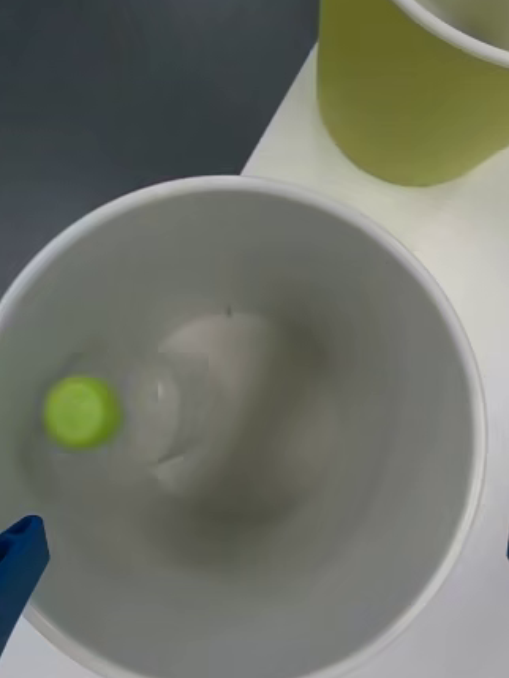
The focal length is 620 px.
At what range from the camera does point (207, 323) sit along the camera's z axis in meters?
0.473

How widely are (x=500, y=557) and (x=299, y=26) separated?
3.699 feet

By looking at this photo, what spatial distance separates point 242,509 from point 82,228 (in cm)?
26.9

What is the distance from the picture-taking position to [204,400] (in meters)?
0.475

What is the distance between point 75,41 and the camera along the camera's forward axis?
4.187 ft

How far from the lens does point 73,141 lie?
49.88 inches

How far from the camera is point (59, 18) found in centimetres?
128.1

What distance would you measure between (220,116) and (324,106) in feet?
2.775

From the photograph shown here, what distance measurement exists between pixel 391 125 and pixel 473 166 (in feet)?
0.351

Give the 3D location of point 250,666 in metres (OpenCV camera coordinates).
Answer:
(-0.002, 0.135, 0.252)

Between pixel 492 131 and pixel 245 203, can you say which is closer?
pixel 245 203

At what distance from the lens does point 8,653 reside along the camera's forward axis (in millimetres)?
451

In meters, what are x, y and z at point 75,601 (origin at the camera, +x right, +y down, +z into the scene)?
(-0.074, 0.109, 0.257)

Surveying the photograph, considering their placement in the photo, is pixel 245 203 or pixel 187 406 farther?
pixel 187 406

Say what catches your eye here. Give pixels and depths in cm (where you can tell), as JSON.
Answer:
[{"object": "plastic bottle", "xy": [182, 408]}, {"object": "gray bin", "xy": [222, 606], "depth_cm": 30.9}]

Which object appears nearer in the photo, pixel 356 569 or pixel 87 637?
pixel 87 637

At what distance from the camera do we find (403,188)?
49.3 cm

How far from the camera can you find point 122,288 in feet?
1.038
